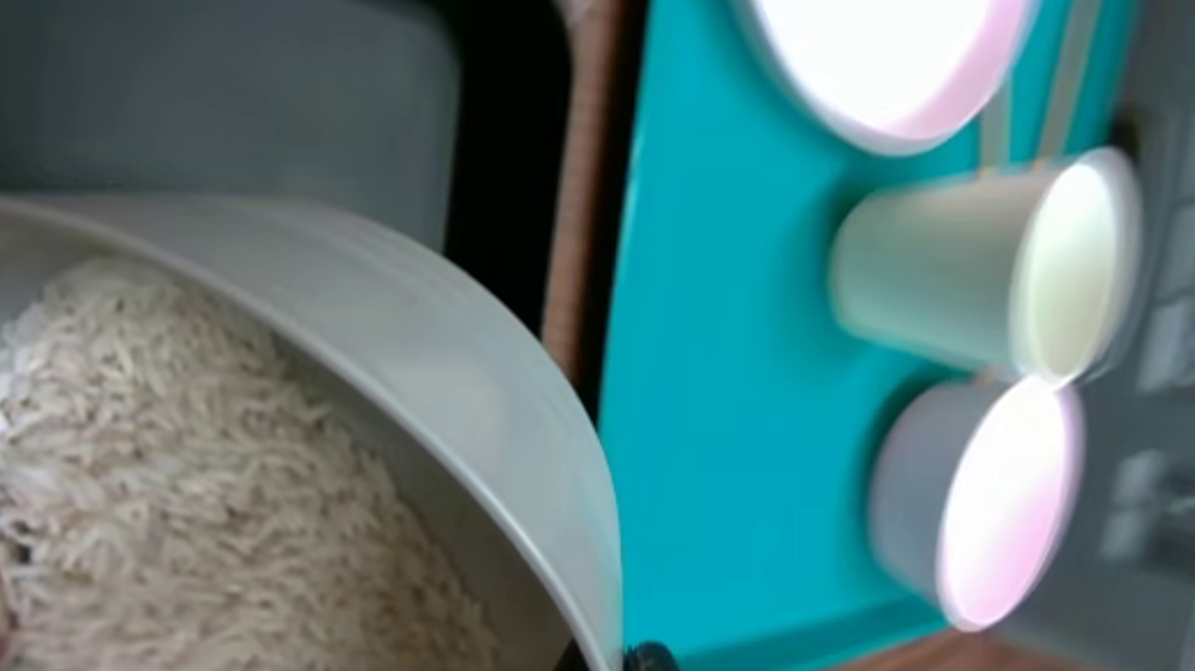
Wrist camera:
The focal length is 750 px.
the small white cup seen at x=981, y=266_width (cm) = 6.7
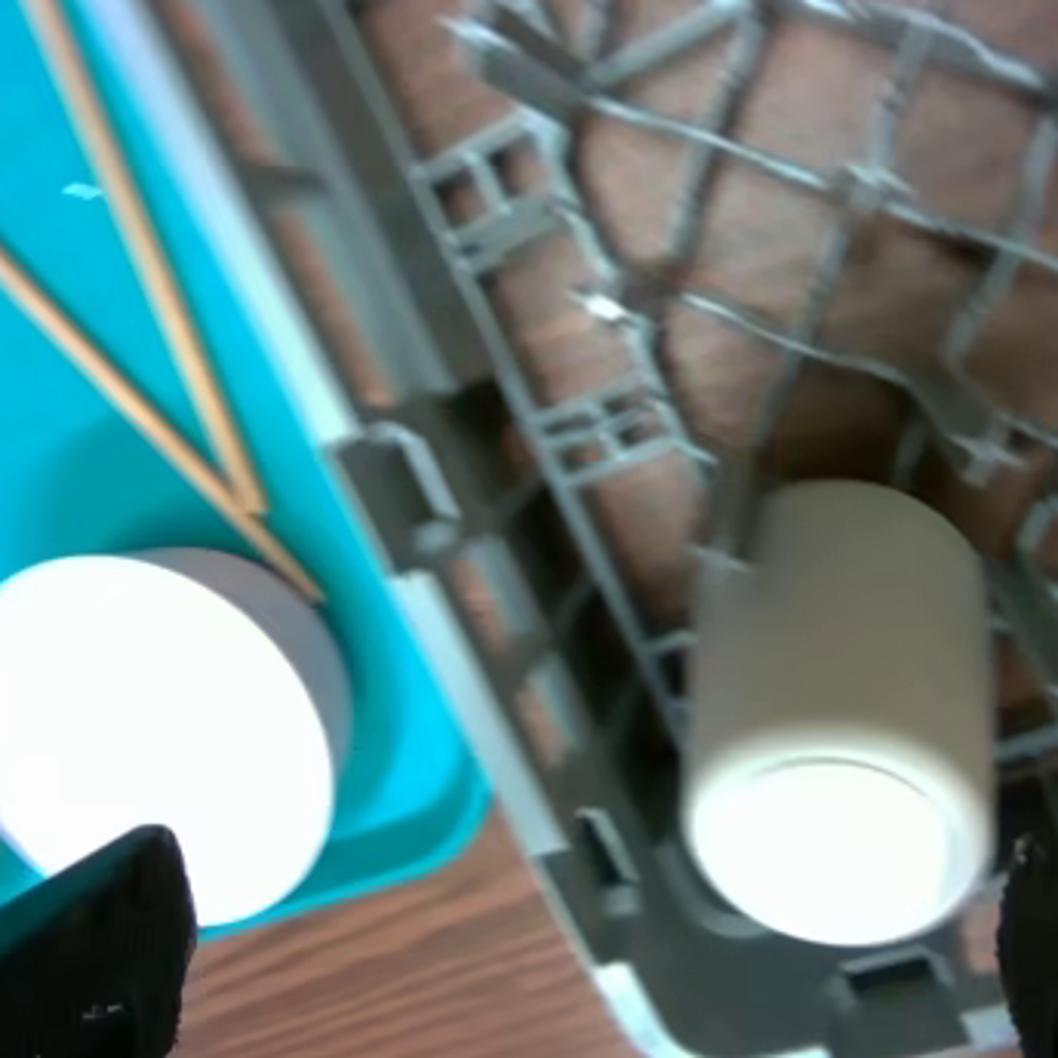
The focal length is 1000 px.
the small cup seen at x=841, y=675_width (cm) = 5.9
